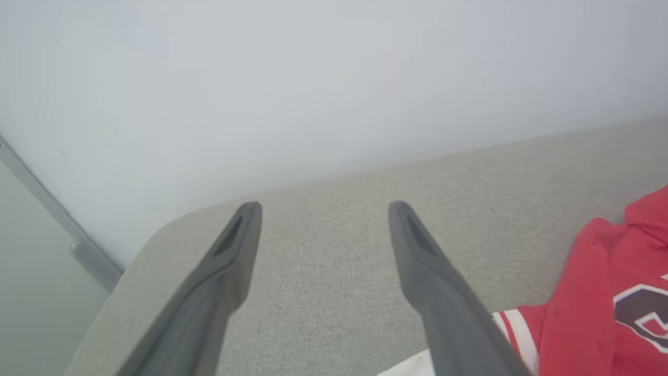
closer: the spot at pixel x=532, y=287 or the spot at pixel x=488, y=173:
the spot at pixel x=532, y=287
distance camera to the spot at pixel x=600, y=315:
19.0 cm
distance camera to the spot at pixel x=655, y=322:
18.9 cm
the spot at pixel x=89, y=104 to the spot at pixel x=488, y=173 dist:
66.6 cm
